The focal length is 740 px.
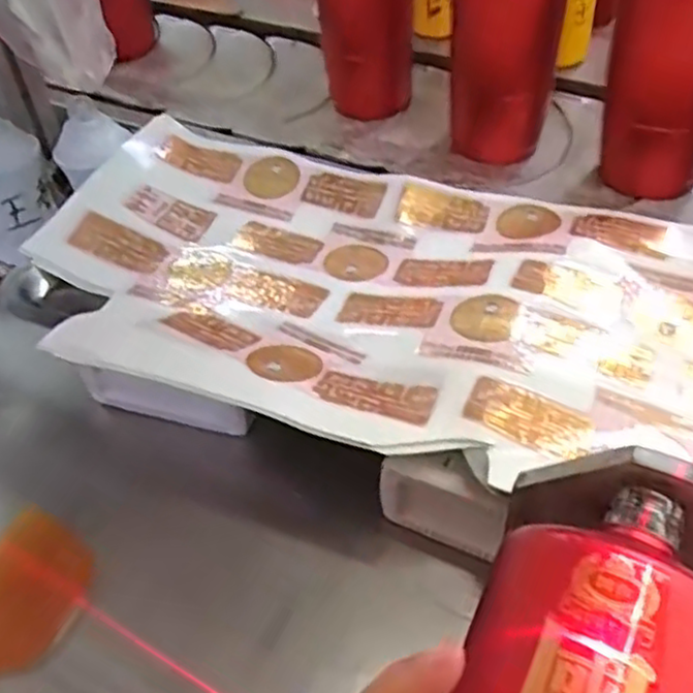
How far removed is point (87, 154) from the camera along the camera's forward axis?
514mm

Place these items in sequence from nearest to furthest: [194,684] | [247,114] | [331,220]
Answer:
1. [194,684]
2. [331,220]
3. [247,114]

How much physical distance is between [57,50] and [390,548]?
0.340 meters

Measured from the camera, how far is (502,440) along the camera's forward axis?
0.350 m

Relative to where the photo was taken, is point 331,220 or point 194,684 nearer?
point 194,684

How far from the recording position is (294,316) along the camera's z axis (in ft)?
1.441

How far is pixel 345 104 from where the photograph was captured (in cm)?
63.4

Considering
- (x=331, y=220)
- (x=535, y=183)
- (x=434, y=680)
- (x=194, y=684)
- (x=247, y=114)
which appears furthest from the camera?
(x=247, y=114)

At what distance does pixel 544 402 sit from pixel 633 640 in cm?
16.8

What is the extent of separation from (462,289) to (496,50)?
0.649 feet

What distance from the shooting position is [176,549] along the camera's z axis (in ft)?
1.301

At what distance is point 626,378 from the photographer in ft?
1.234

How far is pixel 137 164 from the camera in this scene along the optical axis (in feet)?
1.680

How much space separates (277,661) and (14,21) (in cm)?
37.0

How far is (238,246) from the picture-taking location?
48.9 centimetres

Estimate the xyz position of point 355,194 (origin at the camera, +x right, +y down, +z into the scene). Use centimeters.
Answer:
(0.7, -10.4, 50.3)

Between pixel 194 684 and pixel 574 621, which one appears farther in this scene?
pixel 194 684

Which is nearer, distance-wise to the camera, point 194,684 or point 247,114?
point 194,684

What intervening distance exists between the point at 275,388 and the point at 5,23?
0.894 feet

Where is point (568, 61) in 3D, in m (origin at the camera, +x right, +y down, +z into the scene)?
(0.200, -0.257, 0.644)

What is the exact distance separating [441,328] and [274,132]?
0.966 ft

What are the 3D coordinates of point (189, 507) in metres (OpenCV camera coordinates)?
(-0.084, 0.085, 0.411)

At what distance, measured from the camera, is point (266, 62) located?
0.712 m
